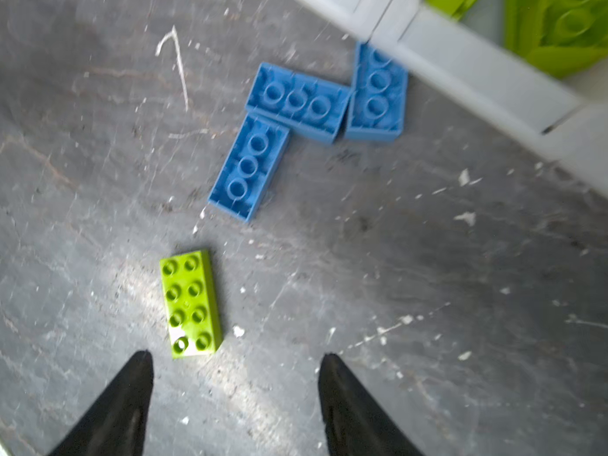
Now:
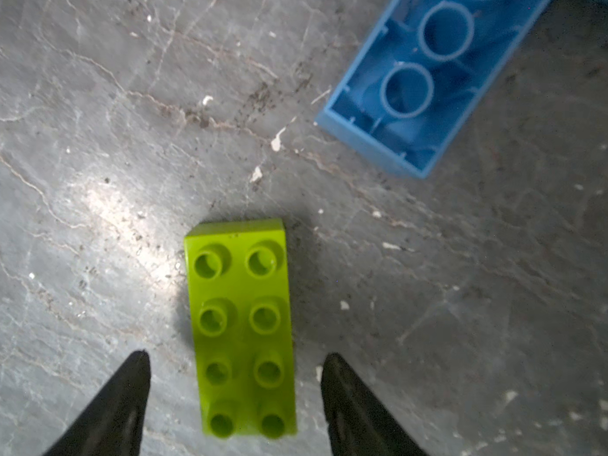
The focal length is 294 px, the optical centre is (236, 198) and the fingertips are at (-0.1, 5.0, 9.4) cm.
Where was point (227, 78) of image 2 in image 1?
[179, 189]
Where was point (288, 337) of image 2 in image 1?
[205, 299]
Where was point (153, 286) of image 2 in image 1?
[150, 291]
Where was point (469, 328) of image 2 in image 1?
[303, 295]
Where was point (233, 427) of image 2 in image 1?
[183, 347]
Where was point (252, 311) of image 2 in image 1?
[187, 288]
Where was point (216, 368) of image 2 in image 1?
[174, 318]
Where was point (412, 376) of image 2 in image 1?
[281, 325]
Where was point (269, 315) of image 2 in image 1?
[195, 289]
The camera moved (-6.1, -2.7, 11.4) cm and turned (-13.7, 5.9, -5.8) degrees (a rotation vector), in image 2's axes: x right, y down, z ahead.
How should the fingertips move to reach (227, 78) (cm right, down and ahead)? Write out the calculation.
Match in image 1: (179, 189)
Lens distortion: small
With the camera's turn undone = (179, 189) rotated by (13.7, -5.9, 5.8) degrees = (149, 108)
Shift in x = 149 - 227 = -78 px
Pixels from centre = 149 - 236 = -87 px
Depth = (focal length * move right - pixels from centre * move ahead) / shift = (294 * (-6.1) - (-87) * 11.4) / (-78) = (-1793.4 - (-991.8)) / (-78) = -801.6 / (-78) = 10.3 cm
Right of the camera ~ -0.3 cm
Down from the camera ~ -3.9 cm
From the fingertips = (right, down, depth) - fingertips = (-0.3, -3.9, 10.3) - (-0.1, 5.0, 9.4) = (-0.2, -8.9, 0.9) cm
Is that point where the fingertips would close? no
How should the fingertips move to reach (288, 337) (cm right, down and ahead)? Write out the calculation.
Match in image 1: (205, 299)
Lens distortion: small
With the camera's turn undone = (205, 299) rotated by (13.7, -5.9, 5.8) degrees = (170, 221)
Shift in x = 170 - 288 = -118 px
Pixels from centre = 170 - 236 = -66 px
Depth = (focal length * move right - pixels from centre * move ahead) / shift = (294 * (-6.1) - (-66) * 11.4) / (-118) = (-1793.4 - (-752.4)) / (-118) = -1041 / (-118) = 8.8 cm
Right of the camera ~ 1.6 cm
Down from the camera ~ 3.9 cm
From the fingertips = (right, down, depth) - fingertips = (1.6, 3.9, 8.8) - (-0.1, 5.0, 9.4) = (1.7, -1.1, -0.6) cm
Is that point where the fingertips would close? maybe
